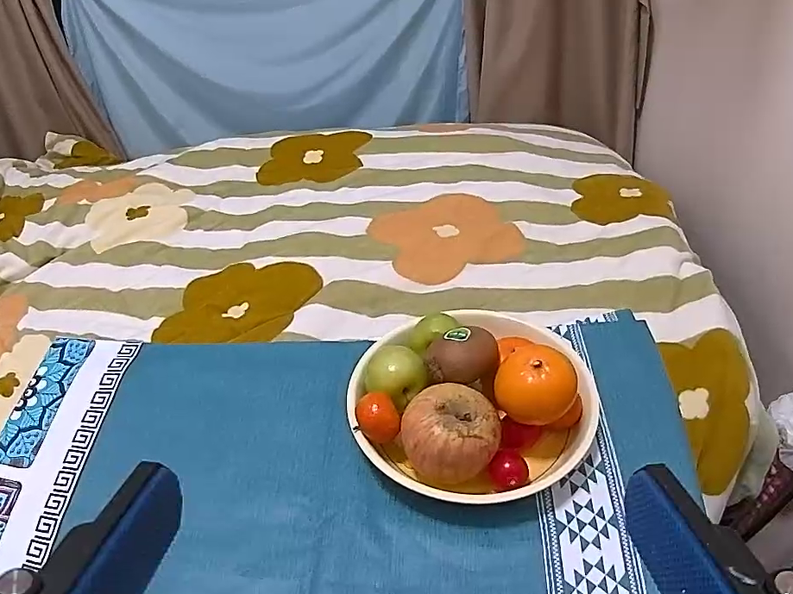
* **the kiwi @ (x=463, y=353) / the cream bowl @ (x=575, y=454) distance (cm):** 11.2
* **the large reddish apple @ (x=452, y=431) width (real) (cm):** 7.0
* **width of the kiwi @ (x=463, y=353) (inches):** 2.2
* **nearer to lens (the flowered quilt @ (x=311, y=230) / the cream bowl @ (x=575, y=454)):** cream bowl
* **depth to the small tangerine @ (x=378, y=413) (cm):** 37.8
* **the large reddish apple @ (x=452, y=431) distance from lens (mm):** 345
